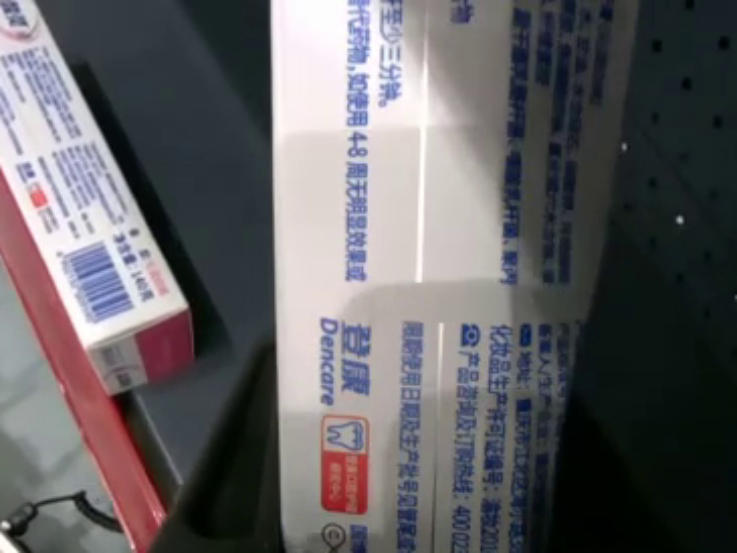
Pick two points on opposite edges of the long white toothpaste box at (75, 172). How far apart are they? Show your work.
Real size ≈ 4.2 cm
Endpoints: (17, 202), (109, 156)
Apparent size = √((109 − 17)² + (202 − 156)²) = 103 px
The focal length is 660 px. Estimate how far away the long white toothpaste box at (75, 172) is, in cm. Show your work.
Depth = focal length × real size / apparent size = 660 × 4.2 / 103 = 26.9 cm
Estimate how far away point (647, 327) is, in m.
0.369
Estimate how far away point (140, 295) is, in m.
0.265
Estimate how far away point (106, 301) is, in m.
0.262
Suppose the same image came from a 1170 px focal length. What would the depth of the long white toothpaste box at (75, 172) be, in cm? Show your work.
Depth = focal length × real size / apparent size = 1170 × 4.2 / 103 = 47.7 cm
